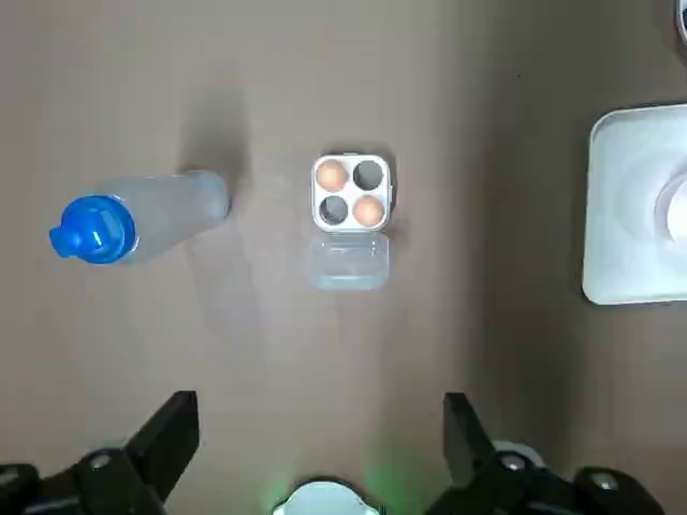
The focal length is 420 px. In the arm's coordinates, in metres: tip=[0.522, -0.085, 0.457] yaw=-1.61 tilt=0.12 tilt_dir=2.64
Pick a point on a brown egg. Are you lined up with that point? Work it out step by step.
Brown egg: pixel (368, 209)
Going straight down, the gripper lands at: (360, 228)
Error right in the image ≈ 0.012 m
Error up in the image ≈ 0.027 m
Image right, in the arm's axes = (cos(yaw), sin(yaw)) = (cos(-1.61), sin(-1.61)) = (-0.039, -0.999)
Image up, in the arm's axes = (-sin(yaw), cos(yaw)) = (0.999, -0.039)
Move = error right × image right + error up × image up = 0.012 × (-0.039, -0.999) + 0.027 × (0.999, -0.039) = (0.027, -0.013) m
Target = tip + move = (0.522, -0.085) + (0.027, -0.013) = (0.549, -0.098) m
Length of the move = √(0.027² + (-0.013)²) = 0.030 m
Lined up (within 0.02 m)? 0.030 ≥ 0.02, so no
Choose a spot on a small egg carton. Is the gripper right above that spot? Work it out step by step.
Small egg carton: pixel (368, 172)
Going straight down, the gripper lands at: (360, 228)
Error right in the image ≈ 0.011 m
Error up in the image ≈ 0.076 m
Image right, in the arm's axes = (cos(yaw), sin(yaw)) = (cos(-1.61), sin(-1.61)) = (-0.039, -0.999)
Image up, in the arm's axes = (-sin(yaw), cos(yaw)) = (0.999, -0.039)
Move = error right × image right + error up × image up = 0.011 × (-0.039, -0.999) + 0.076 × (0.999, -0.039) = (0.075, -0.014) m
Target = tip + move = (0.522, -0.085) + (0.075, -0.014) = (0.597, -0.099) m
Length of the move = √(0.075² + (-0.014)²) = 0.076 m
Lined up (within 0.02 m)? 0.076 ≥ 0.02, so no
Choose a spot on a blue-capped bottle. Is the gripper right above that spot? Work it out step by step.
Blue-capped bottle: pixel (132, 219)
Going straight down, the gripper lands at: (360, 228)
Error right in the image ≈ -0.202 m
Error up in the image ≈ 0.039 m
Image right, in the arm's axes = (cos(yaw), sin(yaw)) = (cos(-1.61), sin(-1.61)) = (-0.039, -0.999)
Image up, in the arm's axes = (-sin(yaw), cos(yaw)) = (0.999, -0.039)
Move = error right × image right + error up × image up = -0.202 × (-0.039, -0.999) + 0.039 × (0.999, -0.039) = (0.047, 0.200) m
Target = tip + move = (0.522, -0.085) + (0.047, 0.200) = (0.569, 0.115) m
Length of the move = √(0.047² + 0.200²) = 0.205 m
Lined up (within 0.02 m)? 0.205 ≥ 0.02, so no
